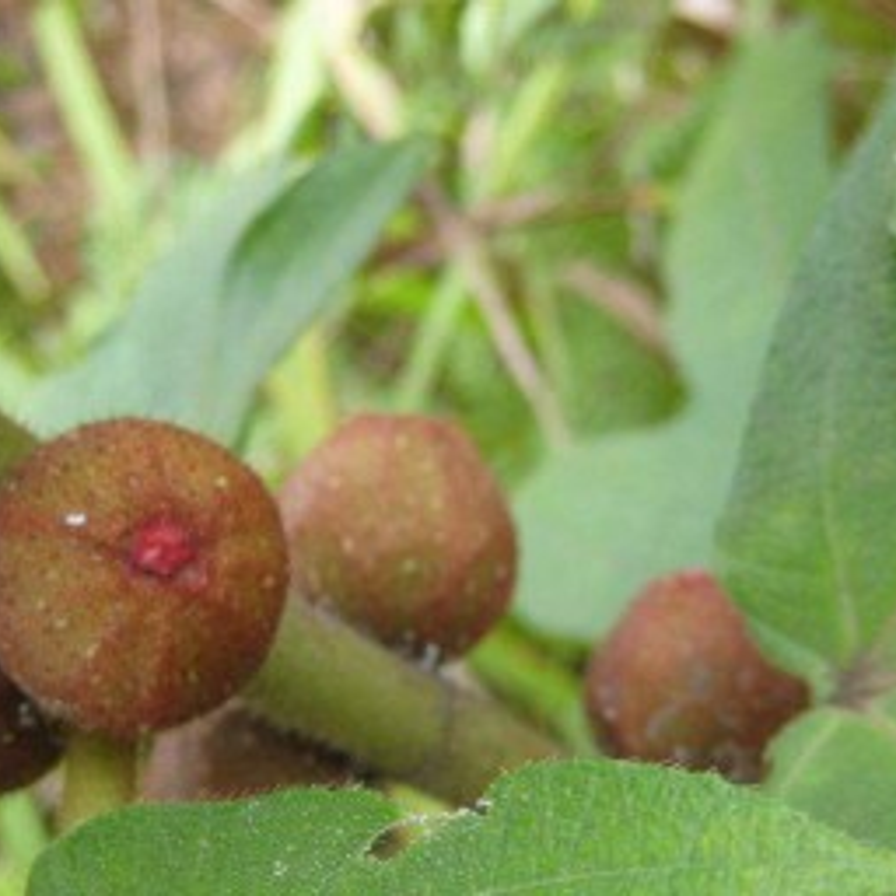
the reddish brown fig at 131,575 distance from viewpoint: 19.5 centimeters
